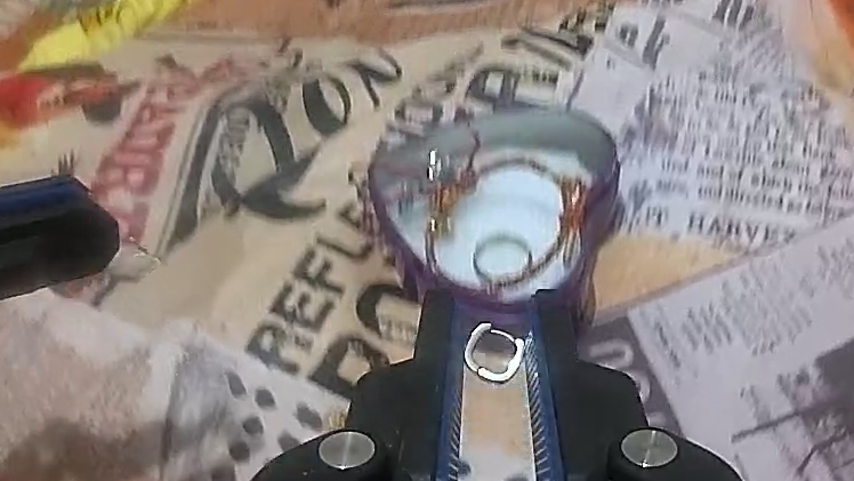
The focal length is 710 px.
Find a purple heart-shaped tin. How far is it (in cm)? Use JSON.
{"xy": [499, 219], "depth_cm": 27.1}
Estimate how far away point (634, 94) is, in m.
0.341
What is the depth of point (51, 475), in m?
0.191
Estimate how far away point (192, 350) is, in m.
0.239
